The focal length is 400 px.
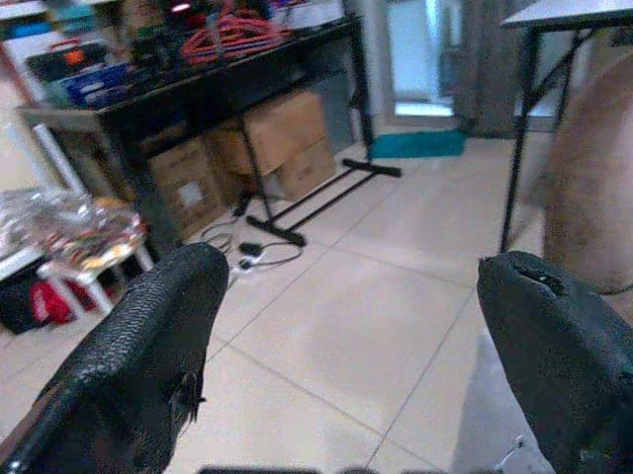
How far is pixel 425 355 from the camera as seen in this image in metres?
1.077

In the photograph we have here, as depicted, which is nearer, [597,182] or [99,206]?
[597,182]

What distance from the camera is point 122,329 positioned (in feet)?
0.202

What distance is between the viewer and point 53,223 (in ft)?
3.998

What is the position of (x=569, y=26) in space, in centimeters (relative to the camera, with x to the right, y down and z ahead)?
(55.9, -47.8, 91.6)

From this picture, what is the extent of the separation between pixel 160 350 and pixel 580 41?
4.141ft

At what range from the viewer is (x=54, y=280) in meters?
1.365

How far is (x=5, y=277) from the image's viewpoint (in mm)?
1388

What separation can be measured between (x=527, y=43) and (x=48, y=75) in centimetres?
153.9

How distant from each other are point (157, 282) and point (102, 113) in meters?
1.299

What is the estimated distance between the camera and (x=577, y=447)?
0.206 feet

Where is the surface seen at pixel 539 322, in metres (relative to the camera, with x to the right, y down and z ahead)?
(0.039, 0.015, 0.072)

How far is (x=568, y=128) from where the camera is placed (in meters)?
0.654

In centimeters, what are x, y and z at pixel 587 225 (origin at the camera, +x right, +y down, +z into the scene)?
(40.7, -1.6, 61.8)

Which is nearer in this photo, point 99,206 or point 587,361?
point 587,361

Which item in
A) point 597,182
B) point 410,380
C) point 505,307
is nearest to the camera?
point 505,307

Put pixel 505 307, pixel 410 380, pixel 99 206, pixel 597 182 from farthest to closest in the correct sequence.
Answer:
pixel 99 206 > pixel 410 380 > pixel 597 182 > pixel 505 307

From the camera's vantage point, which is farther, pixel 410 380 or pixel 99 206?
pixel 99 206

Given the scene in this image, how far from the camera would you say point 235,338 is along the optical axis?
125.2cm

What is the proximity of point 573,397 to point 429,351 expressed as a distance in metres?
1.090

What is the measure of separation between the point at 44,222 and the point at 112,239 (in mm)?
200

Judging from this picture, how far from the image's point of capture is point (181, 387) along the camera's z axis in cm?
6.8

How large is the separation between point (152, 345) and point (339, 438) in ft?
3.252
